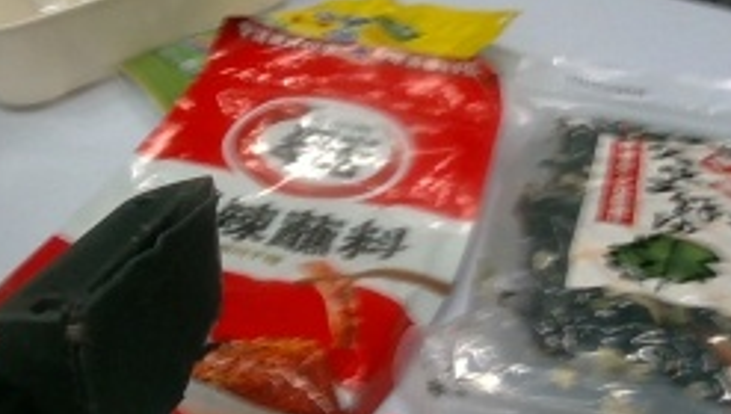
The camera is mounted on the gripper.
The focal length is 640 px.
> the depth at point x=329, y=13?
43.0 cm
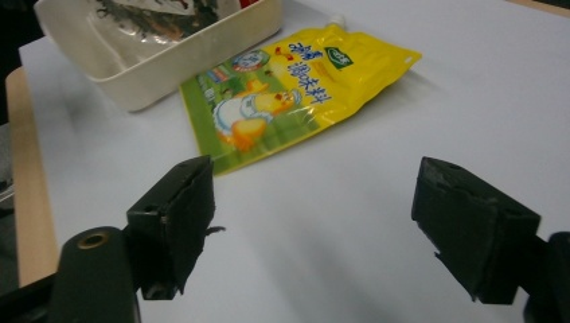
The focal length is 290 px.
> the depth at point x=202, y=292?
18.7 cm
